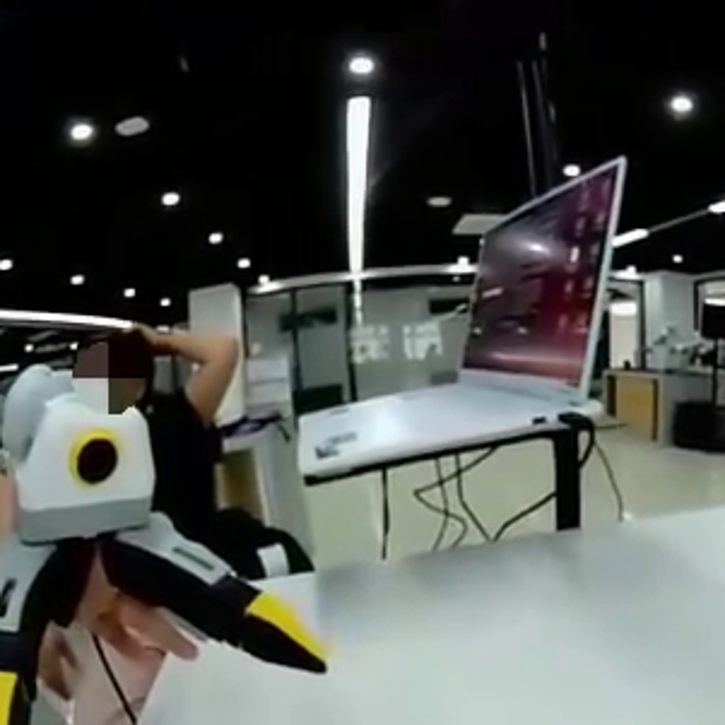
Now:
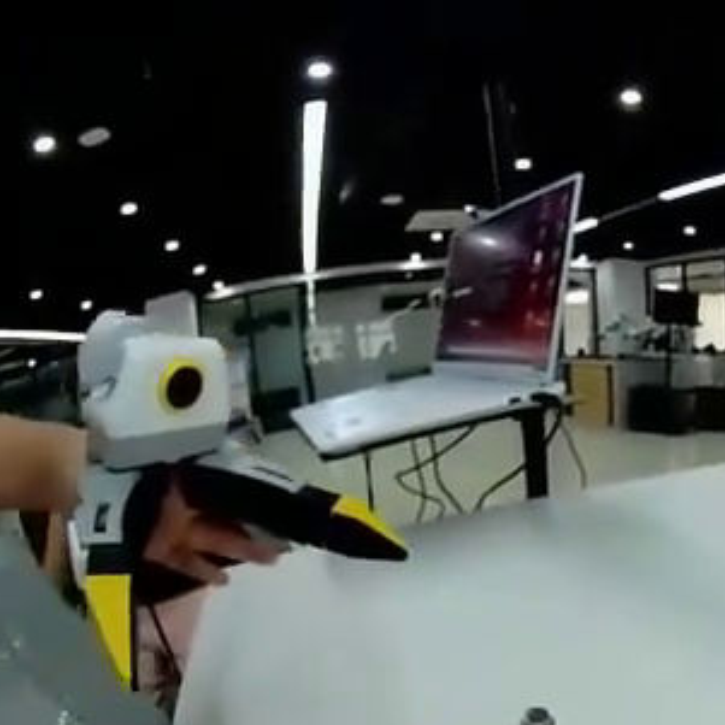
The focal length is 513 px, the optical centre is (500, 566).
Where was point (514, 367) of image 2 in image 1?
[544, 380]
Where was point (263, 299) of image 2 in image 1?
[309, 295]
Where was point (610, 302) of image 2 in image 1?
[658, 315]
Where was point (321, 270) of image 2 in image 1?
[367, 270]
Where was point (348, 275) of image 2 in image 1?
[394, 276]
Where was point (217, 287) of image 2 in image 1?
[263, 281]
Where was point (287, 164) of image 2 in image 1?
[331, 161]
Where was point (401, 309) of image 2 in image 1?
[448, 312]
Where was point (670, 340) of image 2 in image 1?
[717, 356]
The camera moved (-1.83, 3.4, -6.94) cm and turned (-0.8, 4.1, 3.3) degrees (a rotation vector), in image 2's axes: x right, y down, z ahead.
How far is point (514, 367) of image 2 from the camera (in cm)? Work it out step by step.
In image 1: (544, 380)
Lens distortion: too large to triangulate
Estimated depth ≈ 54.2 cm
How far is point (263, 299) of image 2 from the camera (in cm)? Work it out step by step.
In image 1: (309, 295)
Lens distortion: too large to triangulate
Estimated depth ≈ 475.1 cm
